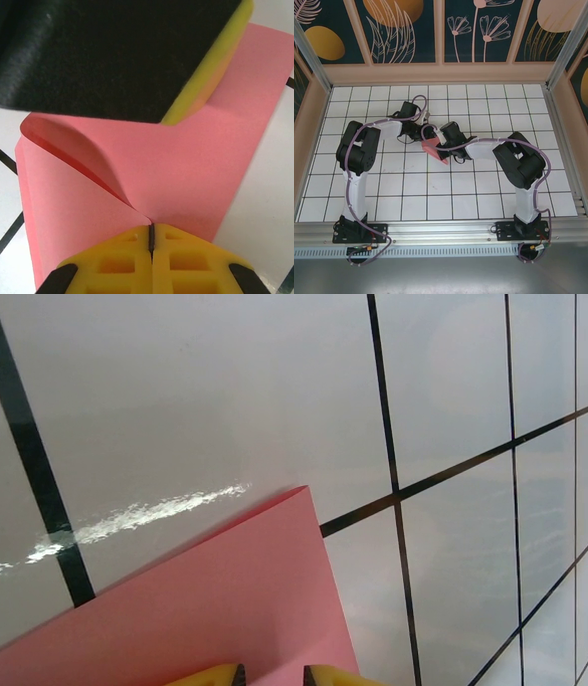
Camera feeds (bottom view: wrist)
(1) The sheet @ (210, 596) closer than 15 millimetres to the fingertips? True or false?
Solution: False
